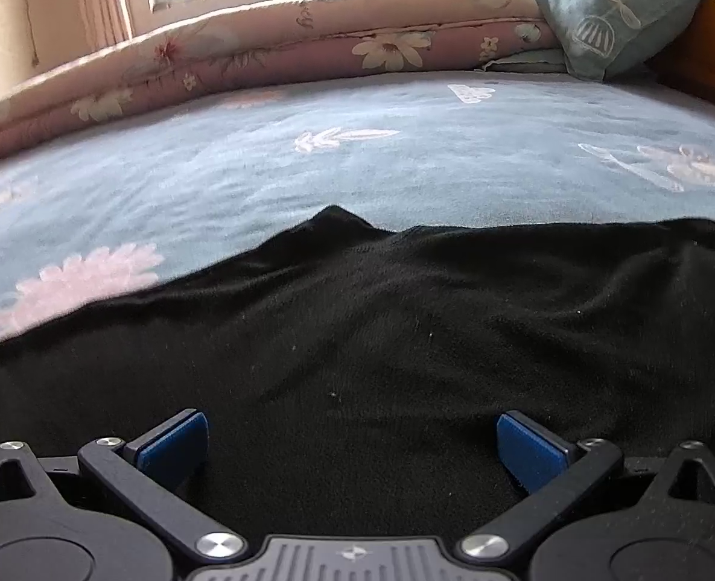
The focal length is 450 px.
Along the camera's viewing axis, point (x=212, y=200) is 14 inches out.
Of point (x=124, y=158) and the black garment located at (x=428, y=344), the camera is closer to the black garment located at (x=428, y=344).
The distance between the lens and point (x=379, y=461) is 5 inches.
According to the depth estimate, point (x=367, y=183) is 13 inches from the camera.
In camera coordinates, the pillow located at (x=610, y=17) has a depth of 26 inches.
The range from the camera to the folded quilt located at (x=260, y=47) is 35 inches.
